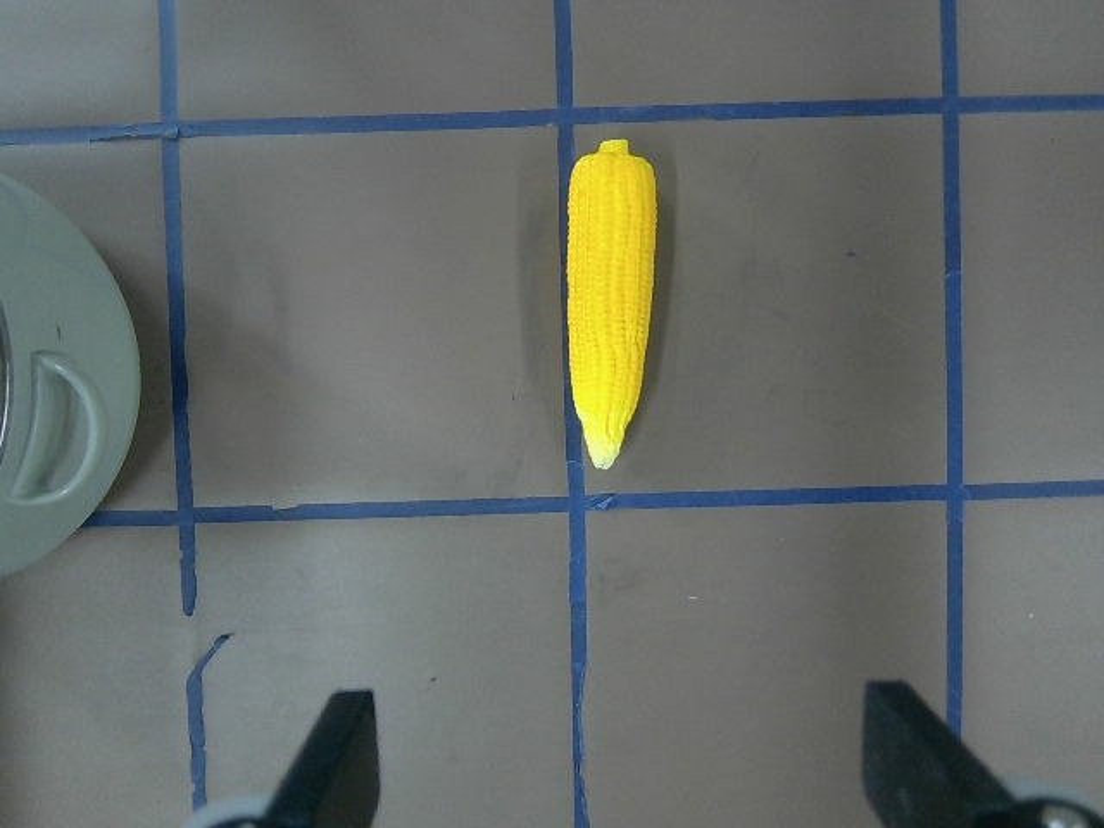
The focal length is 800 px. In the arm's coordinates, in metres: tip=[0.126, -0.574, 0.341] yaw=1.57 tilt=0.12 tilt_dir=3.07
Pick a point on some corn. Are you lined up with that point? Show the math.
Corn: pixel (611, 197)
Where the gripper would land: (576, 517)
Offset right in the image ≈ 0.022 m
Offset up in the image ≈ 0.183 m
Image right, in the arm's axes = (cos(yaw), sin(yaw)) = (cos(1.57), sin(1.57)) = (0.001, 1.000)
Image up, in the arm's axes = (-sin(yaw), cos(yaw)) = (-1.000, 0.001)
Move = offset right × image right + offset up × image up = 0.022 × (0.001, 1.000) + 0.183 × (-1.000, 0.001) = (-0.183, 0.022) m
New position = tip + move = (0.126, -0.574) + (-0.183, 0.022) = (-0.057, -0.552) m
Length of the move = √((-0.183)² + 0.022²) = 0.184 m
Lined up (within 0.02 m)? 0.184 ≥ 0.02, so no
